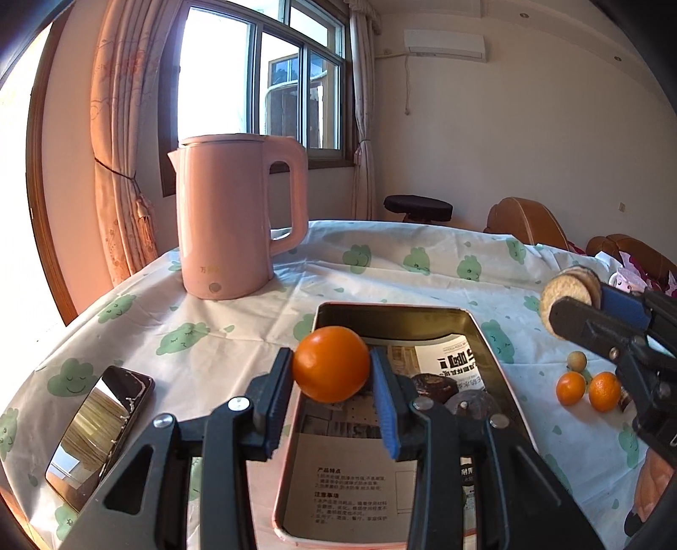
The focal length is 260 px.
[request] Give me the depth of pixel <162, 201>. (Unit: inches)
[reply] roughly 31.5 inches
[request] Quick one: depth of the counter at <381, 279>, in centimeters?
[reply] roughly 36.2 centimeters
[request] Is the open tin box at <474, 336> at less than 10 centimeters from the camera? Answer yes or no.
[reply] no
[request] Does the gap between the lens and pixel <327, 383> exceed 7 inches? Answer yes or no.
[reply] no
